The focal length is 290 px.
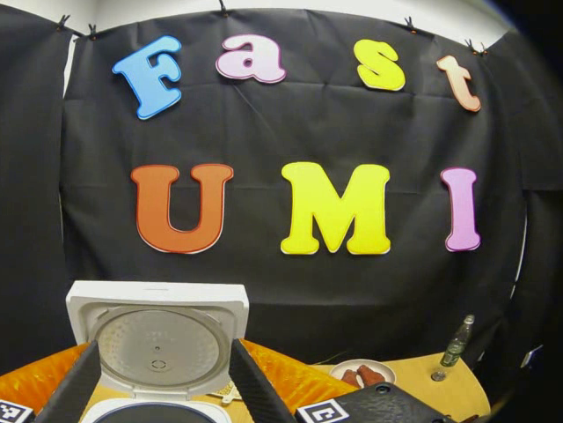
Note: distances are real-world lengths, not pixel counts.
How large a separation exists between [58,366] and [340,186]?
2.809ft

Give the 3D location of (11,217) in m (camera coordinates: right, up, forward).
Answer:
(-0.762, -0.011, 0.533)

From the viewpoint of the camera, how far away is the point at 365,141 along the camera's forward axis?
0.87m

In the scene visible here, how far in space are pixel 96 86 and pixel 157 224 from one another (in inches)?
25.03

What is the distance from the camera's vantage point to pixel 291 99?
0.85 metres

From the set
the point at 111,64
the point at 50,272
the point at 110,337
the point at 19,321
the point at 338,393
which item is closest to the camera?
the point at 338,393

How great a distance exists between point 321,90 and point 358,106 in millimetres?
134

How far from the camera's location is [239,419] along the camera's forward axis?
18.57 inches

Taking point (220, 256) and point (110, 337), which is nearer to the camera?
point (110, 337)

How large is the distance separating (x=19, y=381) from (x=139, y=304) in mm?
246

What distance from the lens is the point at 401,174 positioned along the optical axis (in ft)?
2.85

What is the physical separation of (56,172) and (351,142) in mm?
983

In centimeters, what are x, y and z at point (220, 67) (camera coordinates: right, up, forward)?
(-16.0, 54.8, 81.9)

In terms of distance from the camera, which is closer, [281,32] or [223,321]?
[223,321]

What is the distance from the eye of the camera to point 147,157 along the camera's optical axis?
31.96 inches

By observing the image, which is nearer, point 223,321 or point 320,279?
point 223,321

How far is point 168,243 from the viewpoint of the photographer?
818mm

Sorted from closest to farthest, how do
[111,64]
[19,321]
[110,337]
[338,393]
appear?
1. [338,393]
2. [110,337]
3. [19,321]
4. [111,64]

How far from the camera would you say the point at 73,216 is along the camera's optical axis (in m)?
0.75

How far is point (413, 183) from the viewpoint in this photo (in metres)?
0.86

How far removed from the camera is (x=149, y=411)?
30.3 centimetres

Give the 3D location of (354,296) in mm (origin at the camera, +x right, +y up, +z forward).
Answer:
(250, -293, 851)

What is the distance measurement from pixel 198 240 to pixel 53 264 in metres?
0.51
